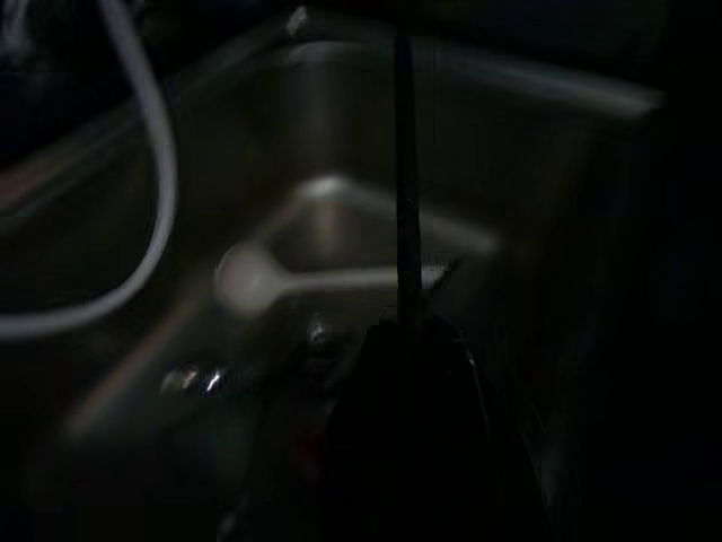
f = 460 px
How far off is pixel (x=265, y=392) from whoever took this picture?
Close to 425 mm.
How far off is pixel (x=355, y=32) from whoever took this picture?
Close to 459 mm.
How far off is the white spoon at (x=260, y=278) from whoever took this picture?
Close to 475 mm.
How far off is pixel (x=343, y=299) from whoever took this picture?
Close to 485 mm.
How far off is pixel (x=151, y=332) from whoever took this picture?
Close to 436 mm.
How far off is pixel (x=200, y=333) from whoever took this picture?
Close to 454 mm.
